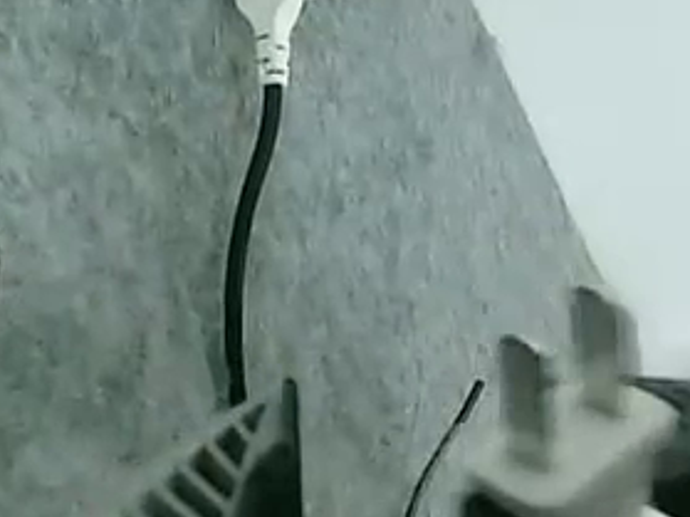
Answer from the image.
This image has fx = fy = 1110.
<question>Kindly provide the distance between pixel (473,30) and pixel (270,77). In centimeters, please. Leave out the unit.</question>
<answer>25.6</answer>
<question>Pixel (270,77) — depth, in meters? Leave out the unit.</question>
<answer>0.314</answer>
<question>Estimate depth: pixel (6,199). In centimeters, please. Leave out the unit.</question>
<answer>23.3</answer>
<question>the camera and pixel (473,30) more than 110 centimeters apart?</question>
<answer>No</answer>
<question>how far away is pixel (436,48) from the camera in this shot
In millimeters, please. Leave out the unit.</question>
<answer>496</answer>
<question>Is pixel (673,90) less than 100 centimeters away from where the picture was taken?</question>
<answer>Yes</answer>
